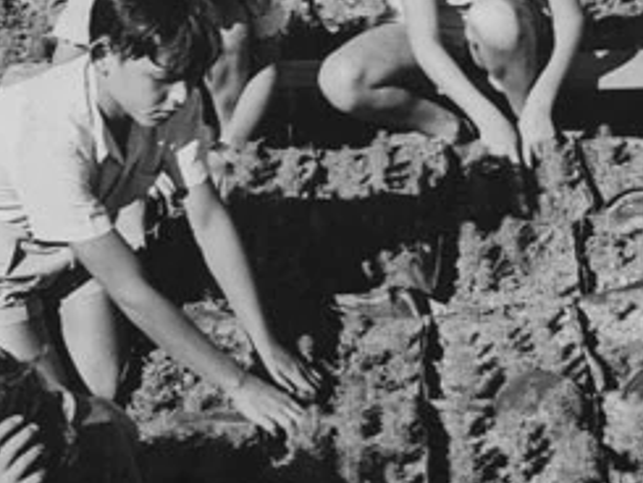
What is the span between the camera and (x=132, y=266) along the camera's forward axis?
11.4ft

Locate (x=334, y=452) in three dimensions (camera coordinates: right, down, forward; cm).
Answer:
(3, 42, 369)

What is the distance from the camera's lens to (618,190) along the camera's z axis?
4.38 meters

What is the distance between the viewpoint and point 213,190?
3.67 m

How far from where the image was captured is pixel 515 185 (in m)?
4.40

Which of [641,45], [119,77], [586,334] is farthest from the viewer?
[641,45]

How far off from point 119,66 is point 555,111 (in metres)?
1.89

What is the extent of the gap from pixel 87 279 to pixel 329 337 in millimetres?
546

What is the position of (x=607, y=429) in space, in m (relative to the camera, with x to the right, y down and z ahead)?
(0.57, 0.38, 3.70)

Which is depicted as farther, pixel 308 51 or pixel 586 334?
pixel 308 51

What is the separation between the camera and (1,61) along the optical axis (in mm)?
5222

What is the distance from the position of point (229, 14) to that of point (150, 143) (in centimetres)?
63

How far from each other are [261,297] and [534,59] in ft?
3.36

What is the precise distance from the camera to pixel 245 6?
419cm

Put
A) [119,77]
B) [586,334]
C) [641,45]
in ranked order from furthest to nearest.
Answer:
1. [641,45]
2. [586,334]
3. [119,77]

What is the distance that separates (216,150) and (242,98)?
5.7 inches

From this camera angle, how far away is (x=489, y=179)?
14.5 feet

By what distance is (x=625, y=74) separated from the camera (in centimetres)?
458

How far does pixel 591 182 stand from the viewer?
4.38 meters

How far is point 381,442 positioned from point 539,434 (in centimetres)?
32

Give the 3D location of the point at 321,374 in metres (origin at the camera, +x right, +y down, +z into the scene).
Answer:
(0.00, 0.28, 3.90)

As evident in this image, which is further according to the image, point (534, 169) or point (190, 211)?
point (534, 169)
